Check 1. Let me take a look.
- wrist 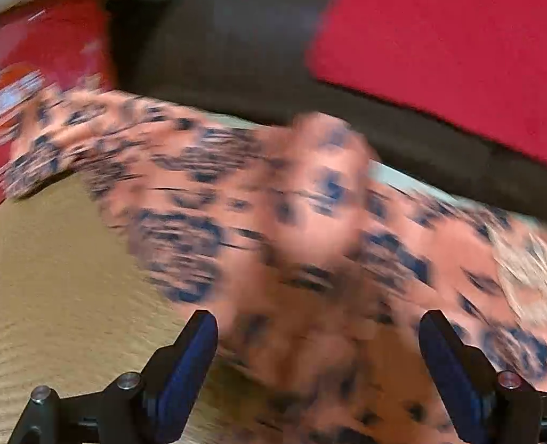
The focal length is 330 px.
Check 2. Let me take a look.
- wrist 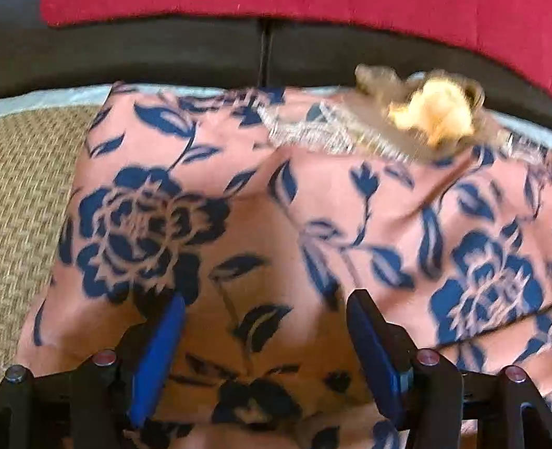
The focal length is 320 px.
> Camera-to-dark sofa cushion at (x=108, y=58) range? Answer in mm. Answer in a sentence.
Relative to the camera, the dark sofa cushion at (x=108, y=58) sits at a depth of 251 millimeters.
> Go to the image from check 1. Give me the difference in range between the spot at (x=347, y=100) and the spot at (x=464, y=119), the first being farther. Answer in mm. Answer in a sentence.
The extra depth of the spot at (x=347, y=100) over the spot at (x=464, y=119) is 55 millimeters.
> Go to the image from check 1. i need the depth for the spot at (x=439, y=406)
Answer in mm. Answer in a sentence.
The range from the camera to the spot at (x=439, y=406) is 144 millimeters.
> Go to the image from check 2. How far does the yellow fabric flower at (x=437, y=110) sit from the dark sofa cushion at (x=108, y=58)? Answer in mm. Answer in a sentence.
The distance from the dark sofa cushion at (x=108, y=58) to the yellow fabric flower at (x=437, y=110) is 308 millimeters.
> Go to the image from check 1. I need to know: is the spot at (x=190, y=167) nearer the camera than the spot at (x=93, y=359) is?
no
